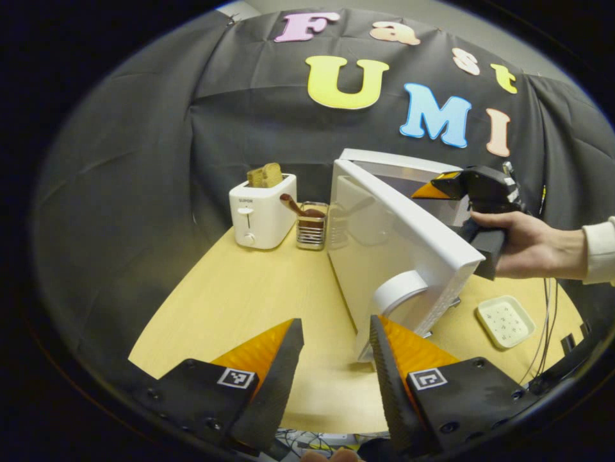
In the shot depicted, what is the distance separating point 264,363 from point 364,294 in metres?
0.19

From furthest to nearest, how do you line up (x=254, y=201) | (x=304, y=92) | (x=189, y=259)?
(x=189, y=259), (x=304, y=92), (x=254, y=201)

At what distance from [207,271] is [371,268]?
38.2 cm

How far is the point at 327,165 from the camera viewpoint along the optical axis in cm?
82.0

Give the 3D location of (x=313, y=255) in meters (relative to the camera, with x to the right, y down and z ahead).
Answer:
(0.015, 0.070, 0.522)

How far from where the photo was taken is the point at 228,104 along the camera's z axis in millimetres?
647

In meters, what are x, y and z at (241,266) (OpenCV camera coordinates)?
(-0.160, 0.094, 0.465)

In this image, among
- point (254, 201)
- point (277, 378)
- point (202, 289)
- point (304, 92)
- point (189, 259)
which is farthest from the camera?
point (189, 259)

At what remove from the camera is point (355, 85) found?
24.62 inches

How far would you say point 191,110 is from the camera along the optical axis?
0.63 meters

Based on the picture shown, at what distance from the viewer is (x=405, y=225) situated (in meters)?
0.15

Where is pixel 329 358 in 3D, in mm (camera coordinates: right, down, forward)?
(26, 220, 255)

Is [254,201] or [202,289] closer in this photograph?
[202,289]

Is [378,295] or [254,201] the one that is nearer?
[378,295]

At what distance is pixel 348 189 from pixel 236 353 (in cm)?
27.3

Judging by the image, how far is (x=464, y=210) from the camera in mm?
388

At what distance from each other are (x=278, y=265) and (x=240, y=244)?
0.14 meters

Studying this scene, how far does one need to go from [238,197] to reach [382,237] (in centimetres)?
37.1

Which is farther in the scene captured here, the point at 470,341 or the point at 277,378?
the point at 470,341

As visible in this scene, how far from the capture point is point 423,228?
13.4 cm

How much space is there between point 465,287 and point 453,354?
22.5 cm

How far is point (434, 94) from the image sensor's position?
59.8 cm

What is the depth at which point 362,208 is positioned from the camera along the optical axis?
9.78 inches
